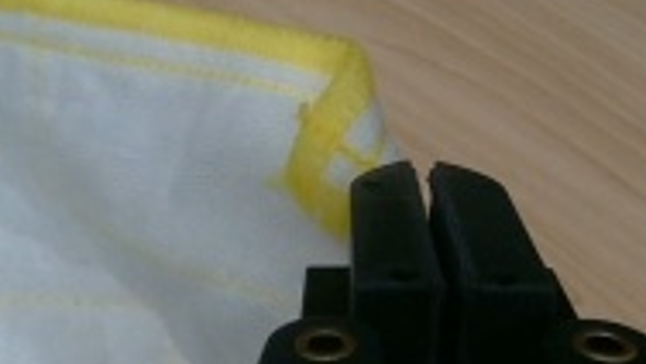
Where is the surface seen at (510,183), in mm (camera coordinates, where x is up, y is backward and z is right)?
(-1, -238, 60)

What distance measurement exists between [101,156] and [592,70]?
17.6 centimetres

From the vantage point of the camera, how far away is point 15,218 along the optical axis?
8.20 inches

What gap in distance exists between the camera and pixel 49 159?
0.210 metres

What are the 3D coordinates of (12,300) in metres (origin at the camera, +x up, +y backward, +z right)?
(-0.031, -0.197, -0.081)

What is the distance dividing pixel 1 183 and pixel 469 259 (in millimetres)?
168

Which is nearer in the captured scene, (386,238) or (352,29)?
(386,238)

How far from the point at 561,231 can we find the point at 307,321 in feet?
0.562

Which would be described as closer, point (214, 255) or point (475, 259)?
point (475, 259)

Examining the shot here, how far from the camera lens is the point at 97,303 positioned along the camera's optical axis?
19.9cm

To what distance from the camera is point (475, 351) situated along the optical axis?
0.077 m

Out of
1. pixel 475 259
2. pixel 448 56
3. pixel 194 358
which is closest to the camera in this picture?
pixel 475 259

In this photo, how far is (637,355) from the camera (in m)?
0.069

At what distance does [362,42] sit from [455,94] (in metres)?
0.038

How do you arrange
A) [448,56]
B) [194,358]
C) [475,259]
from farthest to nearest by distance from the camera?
1. [448,56]
2. [194,358]
3. [475,259]

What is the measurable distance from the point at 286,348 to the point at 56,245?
0.151 meters

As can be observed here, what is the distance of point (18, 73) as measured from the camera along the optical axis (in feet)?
0.695

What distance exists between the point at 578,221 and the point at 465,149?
43mm

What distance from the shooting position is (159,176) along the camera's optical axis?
0.201 meters

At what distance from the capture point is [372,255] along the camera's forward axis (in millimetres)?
83

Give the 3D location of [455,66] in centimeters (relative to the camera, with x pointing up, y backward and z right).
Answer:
(4.1, -26.4, 4.7)

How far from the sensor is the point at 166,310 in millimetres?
197

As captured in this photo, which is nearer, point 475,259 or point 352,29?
point 475,259
